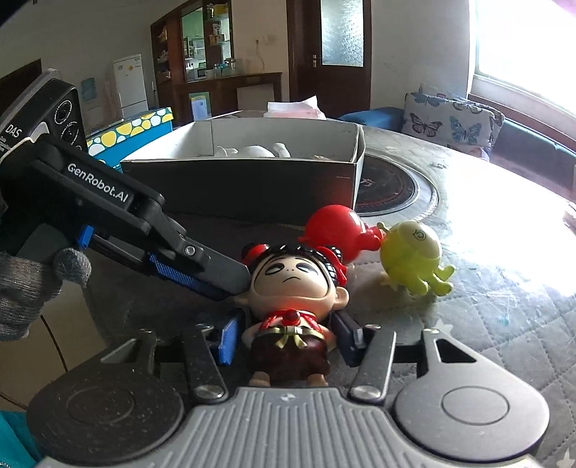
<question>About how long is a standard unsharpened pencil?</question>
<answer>A standard unsharpened pencil is about 19 centimetres long.</answer>
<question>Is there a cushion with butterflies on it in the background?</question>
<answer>Yes, a pale cushion with butterflies is on the blue seat in the background.</answer>
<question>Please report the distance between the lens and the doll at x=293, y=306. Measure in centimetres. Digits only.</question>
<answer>12.1</answer>
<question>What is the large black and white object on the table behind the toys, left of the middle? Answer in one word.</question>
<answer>Box</answer>
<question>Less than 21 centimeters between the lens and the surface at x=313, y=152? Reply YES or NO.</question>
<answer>NO.</answer>
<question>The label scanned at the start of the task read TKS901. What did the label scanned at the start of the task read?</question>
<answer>The label read TKS901.</answer>
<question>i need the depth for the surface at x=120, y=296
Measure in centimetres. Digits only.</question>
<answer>19.8</answer>
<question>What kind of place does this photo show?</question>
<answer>It shows an indoor room with a table, a blue seat, a door and shelves.</answer>
